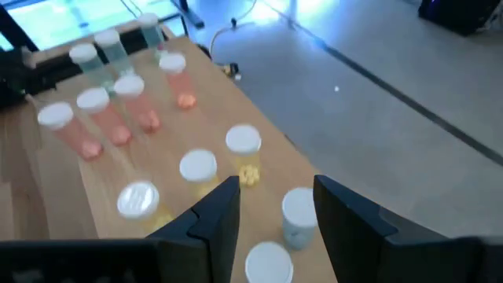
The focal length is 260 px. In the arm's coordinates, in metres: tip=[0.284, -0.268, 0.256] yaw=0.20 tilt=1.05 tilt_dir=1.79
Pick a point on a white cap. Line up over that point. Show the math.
White cap: pixel (268, 263)
Spot straight below the gripper: (276, 260)
Error right in the image: about -0.007 m
Error up in the image: about -0.017 m
Image right, in the arm's axes = (cos(yaw), sin(yaw)) = (cos(0.20), sin(0.20)) = (0.980, 0.199)
Image up, in the arm's axes = (-sin(yaw), cos(yaw)) = (-0.199, 0.980)
Move = error right * image right + error up * image up = -0.007 * (0.980, 0.199) + (-0.017) * (-0.199, 0.980) = (-0.003, -0.018) m
Goal = tip + move = (0.284, -0.268) + (-0.003, -0.018) = (0.281, -0.286) m
Length of the move = sqrt((-0.003)^2 + (-0.018)^2) = 0.018 m
Lined up to begin with (within 0.02 m)? 0.018 < 0.02, so yes
